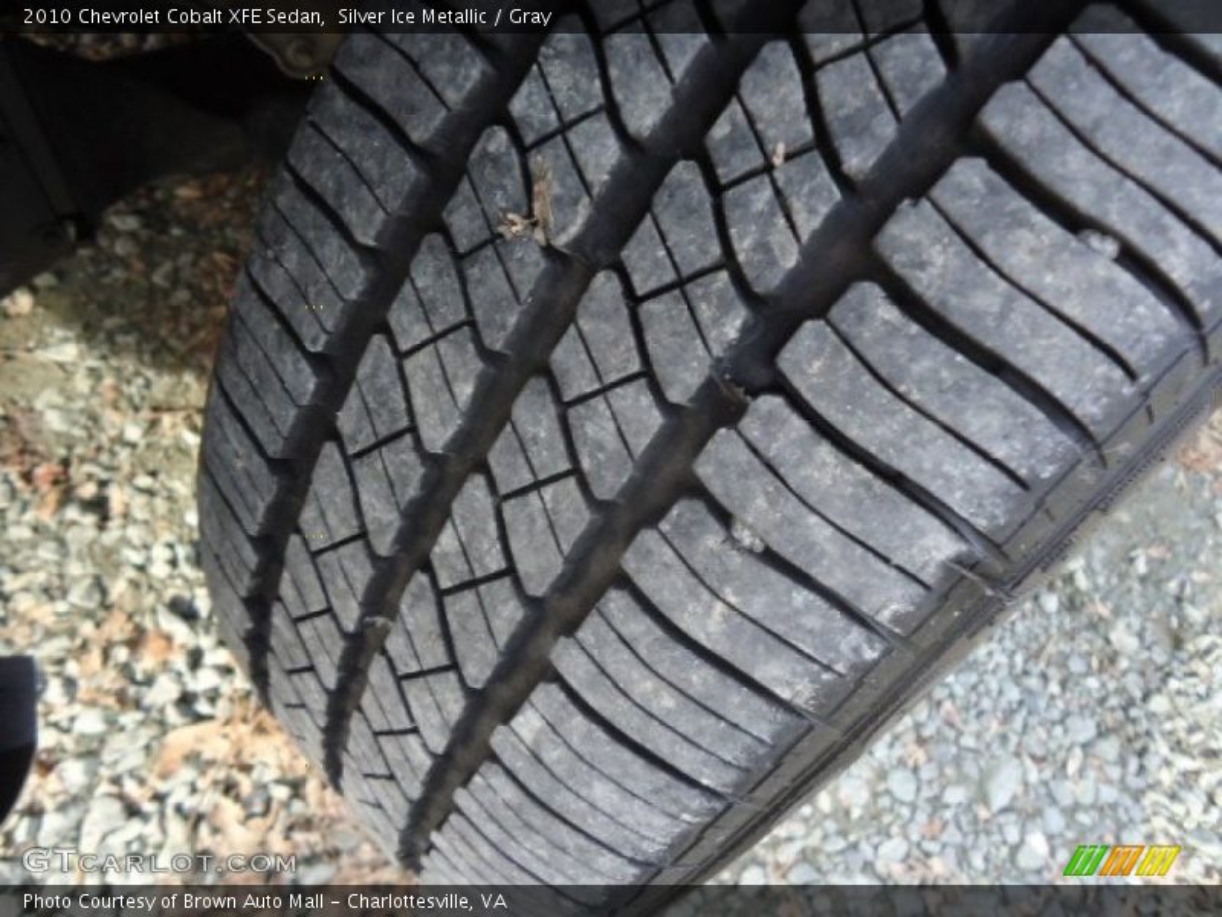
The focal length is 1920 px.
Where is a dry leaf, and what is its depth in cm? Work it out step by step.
Location: (541, 200)
Edge pixels: (539, 159), (543, 243)
Size in the image = sqrt((543 - 539)^2 + (243 - 159)^2) = 84 px
Physical size: about 1.3 cm
Distance from the camera = focal length * physical size / size in the image = 1920 * 1.3 / 84 = 29.7 cm
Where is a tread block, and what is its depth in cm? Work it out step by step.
Location: (1004, 317)
Edge pixels: (888, 222), (1117, 408)
Size in the image = sqrt((1117 - 888)^2 + (408 - 222)^2) = 295 px
Physical size: about 4.0 cm
Distance from the camera = focal length * physical size / size in the image = 1920 * 4.0 / 295 = 26.0 cm
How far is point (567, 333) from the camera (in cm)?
29.0
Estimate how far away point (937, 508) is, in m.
0.28
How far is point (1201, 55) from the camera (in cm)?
25.0
